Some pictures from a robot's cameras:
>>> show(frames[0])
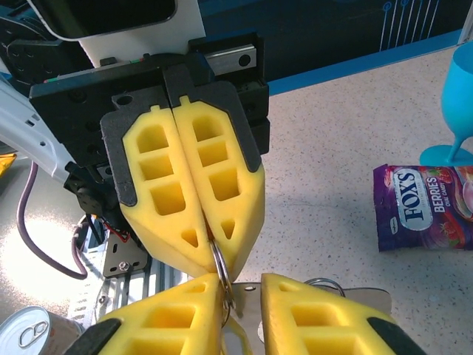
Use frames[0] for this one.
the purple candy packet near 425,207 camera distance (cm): 35.5
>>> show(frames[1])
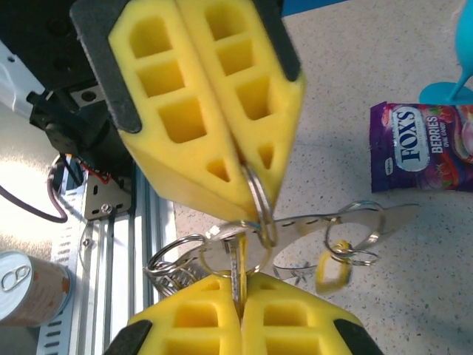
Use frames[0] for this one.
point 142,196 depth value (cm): 9.8
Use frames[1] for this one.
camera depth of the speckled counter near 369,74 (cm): 44.9
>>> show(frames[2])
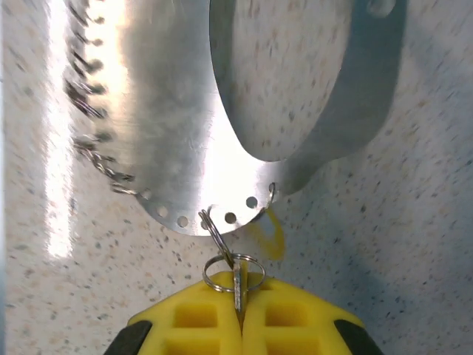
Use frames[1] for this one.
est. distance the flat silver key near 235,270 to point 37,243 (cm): 42.3
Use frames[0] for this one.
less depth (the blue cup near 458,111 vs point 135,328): point 135,328
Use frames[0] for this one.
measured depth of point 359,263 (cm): 35.8
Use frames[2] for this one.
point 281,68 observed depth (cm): 14.5
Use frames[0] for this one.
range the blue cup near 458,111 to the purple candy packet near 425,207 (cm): 11.8
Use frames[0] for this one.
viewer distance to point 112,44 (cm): 12.3
